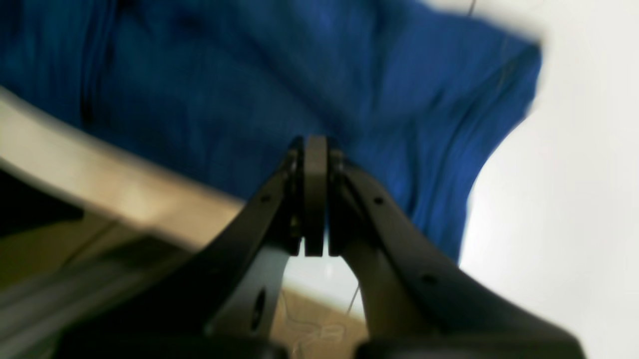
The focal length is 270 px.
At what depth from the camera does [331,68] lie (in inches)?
6.61

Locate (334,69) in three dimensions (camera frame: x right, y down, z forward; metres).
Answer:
(0.009, -0.068, 0.168)

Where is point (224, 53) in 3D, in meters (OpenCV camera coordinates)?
(-0.062, -0.083, 0.178)

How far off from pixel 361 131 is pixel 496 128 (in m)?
0.08

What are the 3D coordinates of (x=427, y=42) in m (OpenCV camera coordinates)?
(0.062, -0.079, 0.157)

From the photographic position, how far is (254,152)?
18.3 cm

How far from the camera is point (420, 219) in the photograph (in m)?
0.17

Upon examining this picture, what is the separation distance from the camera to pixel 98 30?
0.18 metres

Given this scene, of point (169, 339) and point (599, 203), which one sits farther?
point (599, 203)

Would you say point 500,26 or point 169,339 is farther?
point 500,26

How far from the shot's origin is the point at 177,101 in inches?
7.20

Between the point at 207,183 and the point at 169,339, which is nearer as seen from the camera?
the point at 169,339

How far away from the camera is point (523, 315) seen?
0.157ft

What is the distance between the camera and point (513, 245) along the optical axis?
0.17 metres

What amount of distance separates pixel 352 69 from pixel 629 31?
0.487 feet

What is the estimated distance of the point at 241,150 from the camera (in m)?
0.18

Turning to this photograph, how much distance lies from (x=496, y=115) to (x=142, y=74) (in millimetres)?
226

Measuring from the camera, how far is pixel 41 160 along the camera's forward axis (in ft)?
0.71

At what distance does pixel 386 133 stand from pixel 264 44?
0.09 m

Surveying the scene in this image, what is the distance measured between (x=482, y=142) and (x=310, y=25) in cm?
12.4

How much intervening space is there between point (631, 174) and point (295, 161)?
0.640 feet
